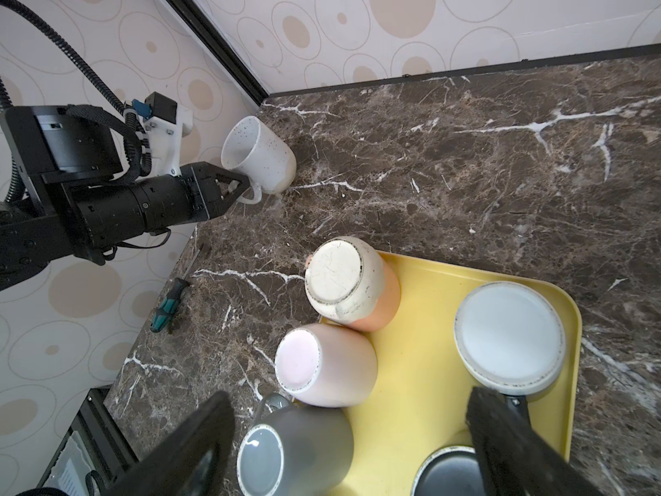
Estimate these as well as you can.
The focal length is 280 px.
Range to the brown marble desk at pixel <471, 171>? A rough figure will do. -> It's 0.35 m away.
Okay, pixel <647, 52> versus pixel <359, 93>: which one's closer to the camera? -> pixel <647, 52>
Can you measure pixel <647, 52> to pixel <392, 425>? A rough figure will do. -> I get 0.50 m.
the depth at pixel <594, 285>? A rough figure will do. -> Approximately 0.24 m.
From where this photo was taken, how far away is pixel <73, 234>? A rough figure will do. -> That's 0.27 m.
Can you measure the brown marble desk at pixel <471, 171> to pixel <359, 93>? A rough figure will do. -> That's roughly 0.29 m.
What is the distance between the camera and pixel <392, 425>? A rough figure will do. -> 0.29 m from the camera.
